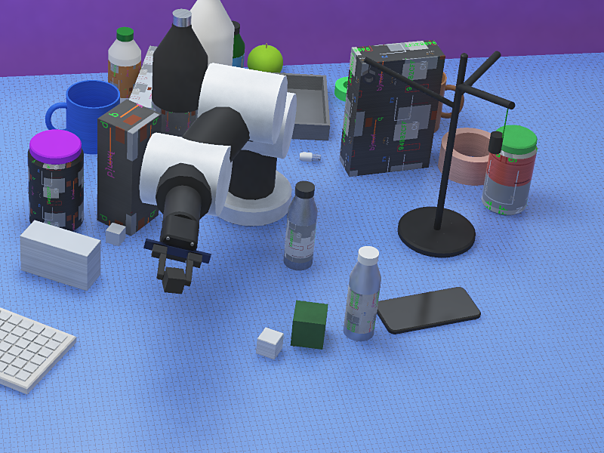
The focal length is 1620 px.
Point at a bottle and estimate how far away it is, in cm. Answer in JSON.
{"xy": [362, 296], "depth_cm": 235.6}
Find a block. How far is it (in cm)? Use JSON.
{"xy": [309, 325], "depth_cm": 236.0}
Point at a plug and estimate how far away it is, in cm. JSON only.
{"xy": [309, 157], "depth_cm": 277.1}
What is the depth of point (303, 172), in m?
2.75
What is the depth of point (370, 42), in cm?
315.1
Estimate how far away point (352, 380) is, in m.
2.33
